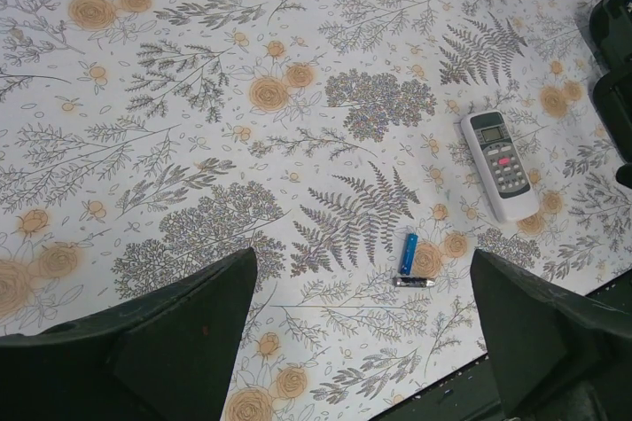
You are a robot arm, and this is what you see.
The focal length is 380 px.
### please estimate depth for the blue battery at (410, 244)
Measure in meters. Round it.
0.39 m

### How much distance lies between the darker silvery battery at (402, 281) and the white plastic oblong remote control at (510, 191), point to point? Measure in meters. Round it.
0.16 m

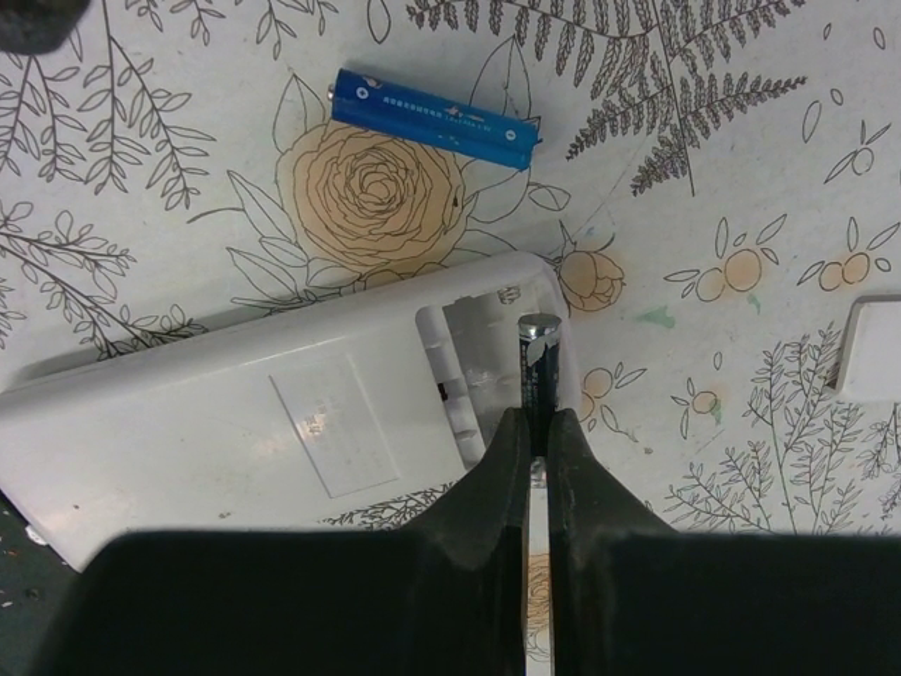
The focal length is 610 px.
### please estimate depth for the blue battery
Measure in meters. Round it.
0.12 m

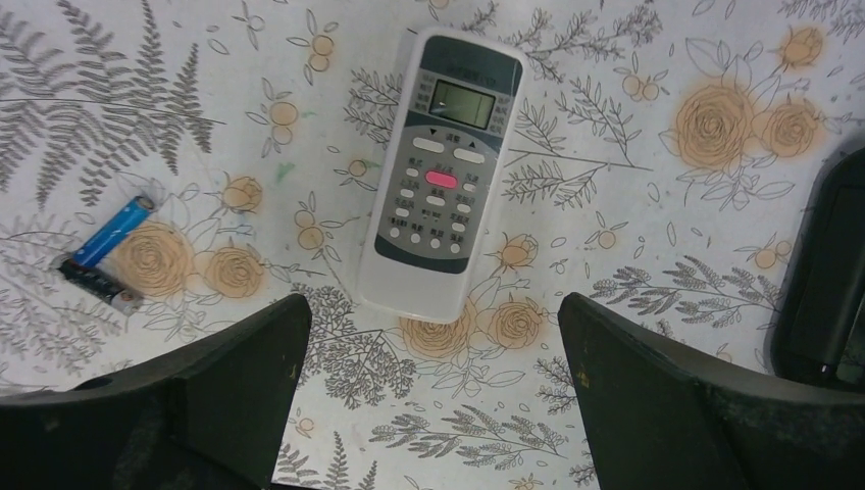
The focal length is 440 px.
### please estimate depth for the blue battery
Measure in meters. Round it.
0.21 m

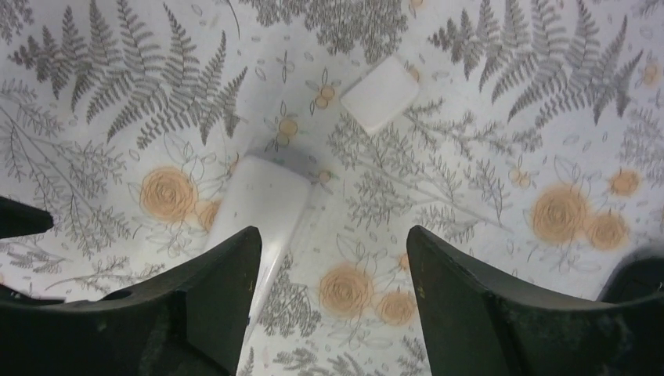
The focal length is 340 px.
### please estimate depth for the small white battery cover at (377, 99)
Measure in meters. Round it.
0.24 m

